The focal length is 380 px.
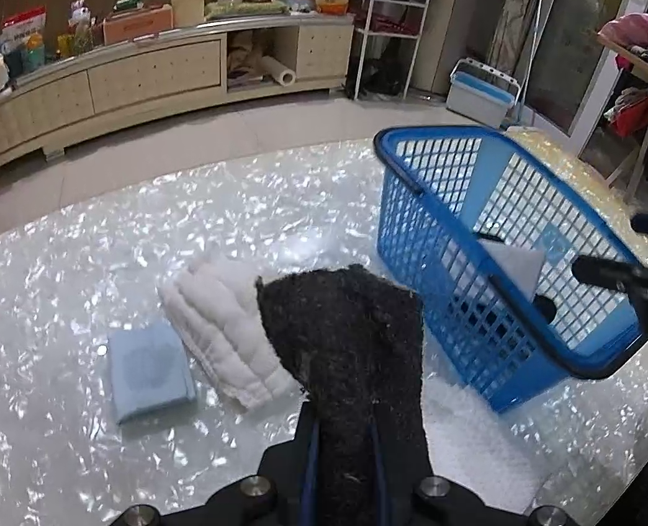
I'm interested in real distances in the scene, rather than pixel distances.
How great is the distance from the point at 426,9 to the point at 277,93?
841 millimetres

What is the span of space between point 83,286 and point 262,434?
24.9 centimetres

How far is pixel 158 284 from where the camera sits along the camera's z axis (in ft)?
1.18

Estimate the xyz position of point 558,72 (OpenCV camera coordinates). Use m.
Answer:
(1.333, -1.176, 1.713)

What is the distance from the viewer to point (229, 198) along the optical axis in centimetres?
45.7

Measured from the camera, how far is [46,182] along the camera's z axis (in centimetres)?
117.8

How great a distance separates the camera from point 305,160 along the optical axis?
0.53m

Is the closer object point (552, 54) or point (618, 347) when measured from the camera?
point (618, 347)

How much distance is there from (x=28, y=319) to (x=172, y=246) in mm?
183

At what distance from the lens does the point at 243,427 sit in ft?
0.89

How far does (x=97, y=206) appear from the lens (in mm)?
434

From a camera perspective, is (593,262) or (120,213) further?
(120,213)

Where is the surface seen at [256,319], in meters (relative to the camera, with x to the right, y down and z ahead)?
(-0.057, 0.046, 0.313)

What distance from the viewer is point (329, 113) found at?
5.326 feet

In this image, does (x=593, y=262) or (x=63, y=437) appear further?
(x=63, y=437)

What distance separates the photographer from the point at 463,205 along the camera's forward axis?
430 millimetres

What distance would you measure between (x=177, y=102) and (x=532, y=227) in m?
1.51
